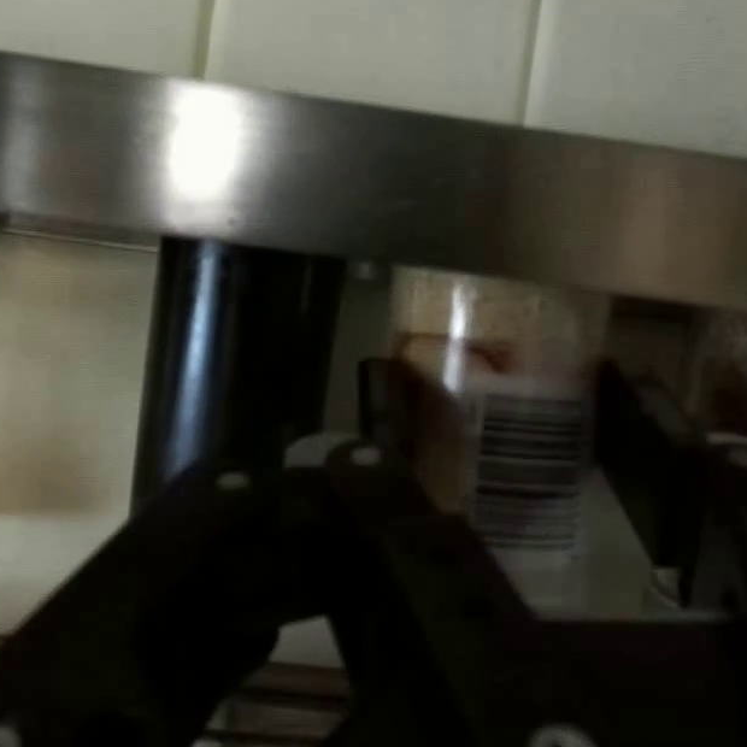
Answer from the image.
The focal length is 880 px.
the barcode at 525,504 real-world length ... 2.8 cm.
object width the barcode at 525,504 ... 1.9 cm.
